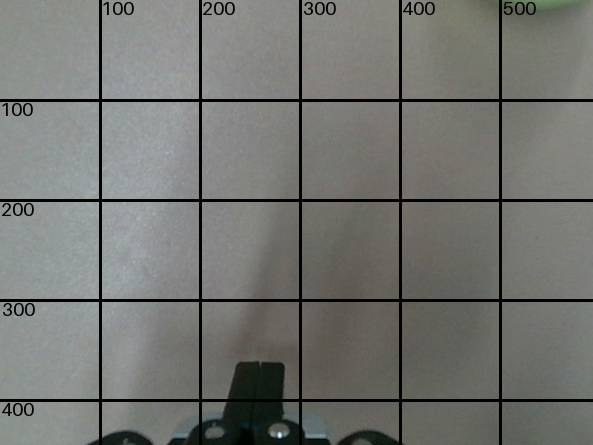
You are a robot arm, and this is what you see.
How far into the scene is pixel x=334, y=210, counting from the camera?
Along the camera's viewing axis, pixel x=334, y=210 is 184 mm out.
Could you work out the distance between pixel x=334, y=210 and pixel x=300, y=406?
Pixel x=334, y=210 and pixel x=300, y=406 are 73 mm apart.
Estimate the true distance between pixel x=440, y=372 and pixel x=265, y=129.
As the crow flies, pixel x=440, y=372 to pixel x=265, y=129 is 111 mm.
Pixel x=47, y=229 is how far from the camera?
Pixel x=47, y=229 sits 174 mm from the camera.
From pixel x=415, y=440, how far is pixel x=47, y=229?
Measured in 3D, the distance from pixel x=415, y=440 to pixel x=47, y=229 is 154 mm.
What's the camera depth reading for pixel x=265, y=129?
The estimated depth of pixel x=265, y=129 from the camera is 181 mm.
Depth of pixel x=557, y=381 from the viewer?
Measured from the camera, pixel x=557, y=381 is 196 mm away.
